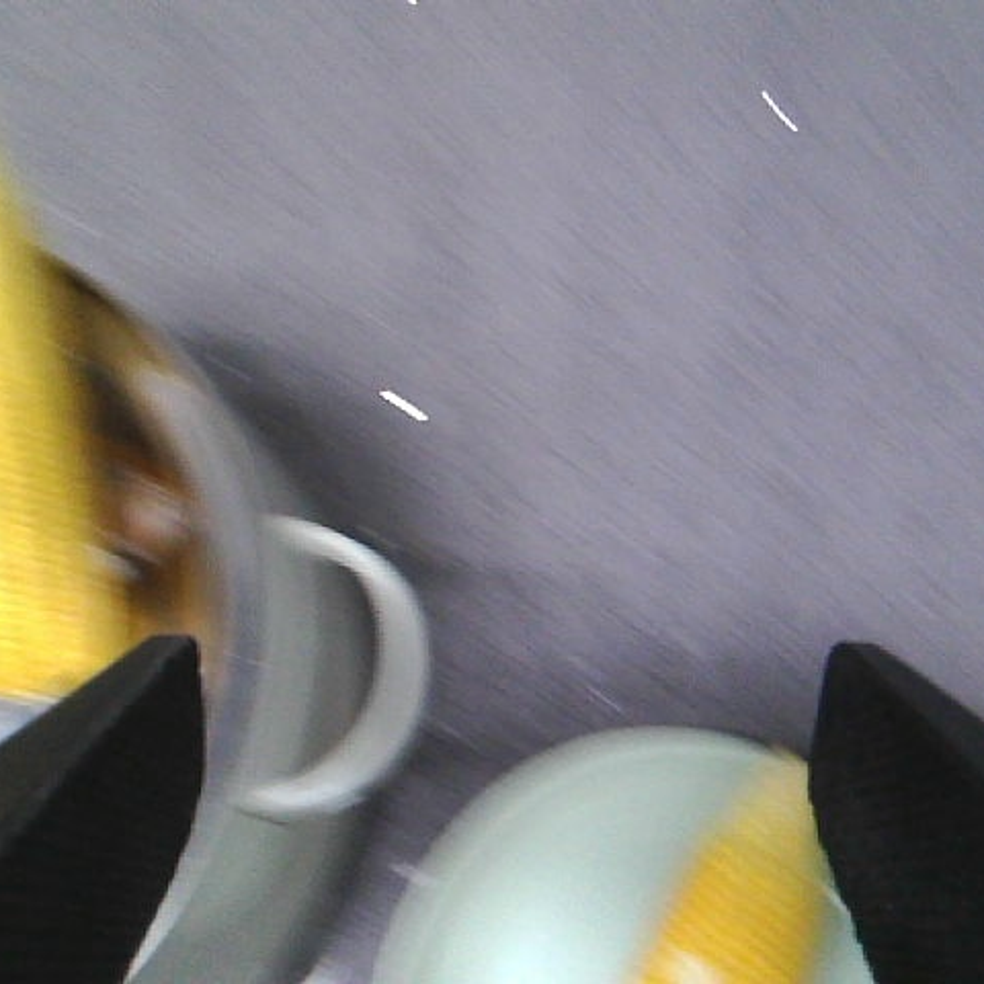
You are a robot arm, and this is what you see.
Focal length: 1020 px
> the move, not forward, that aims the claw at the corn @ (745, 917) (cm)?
right by 7.1 centimeters and down by 17.1 centimeters
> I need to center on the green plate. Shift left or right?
right
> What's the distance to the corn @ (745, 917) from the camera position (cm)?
31.4 centimeters
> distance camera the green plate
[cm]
33.4 centimeters
